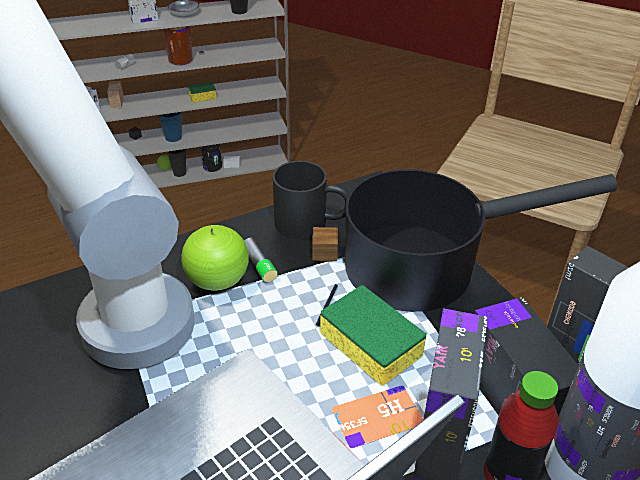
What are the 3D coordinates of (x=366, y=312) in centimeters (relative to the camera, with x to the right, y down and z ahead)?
(5.3, 8.3, 80.5)

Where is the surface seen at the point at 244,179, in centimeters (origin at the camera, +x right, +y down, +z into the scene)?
(-28.9, -23.2, 268.3)

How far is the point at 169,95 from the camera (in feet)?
8.304

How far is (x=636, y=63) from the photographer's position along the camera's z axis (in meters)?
1.871

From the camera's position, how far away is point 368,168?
9.014 ft

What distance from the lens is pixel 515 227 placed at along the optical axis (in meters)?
2.480

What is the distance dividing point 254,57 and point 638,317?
2.078m

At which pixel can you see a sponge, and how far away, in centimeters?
(372, 334), 77.9 centimeters

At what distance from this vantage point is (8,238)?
2.405 meters

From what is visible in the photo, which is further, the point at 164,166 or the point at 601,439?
the point at 164,166

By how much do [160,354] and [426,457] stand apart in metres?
0.330

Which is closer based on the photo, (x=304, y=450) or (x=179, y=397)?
(x=304, y=450)

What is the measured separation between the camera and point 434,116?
3.054m

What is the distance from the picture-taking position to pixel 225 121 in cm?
269.3

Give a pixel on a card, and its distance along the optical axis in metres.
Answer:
(377, 416), 0.741 metres

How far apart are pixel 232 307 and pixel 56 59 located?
384 mm

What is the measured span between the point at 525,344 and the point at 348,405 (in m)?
0.196

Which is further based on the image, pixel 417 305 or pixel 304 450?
pixel 417 305

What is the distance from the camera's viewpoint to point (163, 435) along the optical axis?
2.320ft
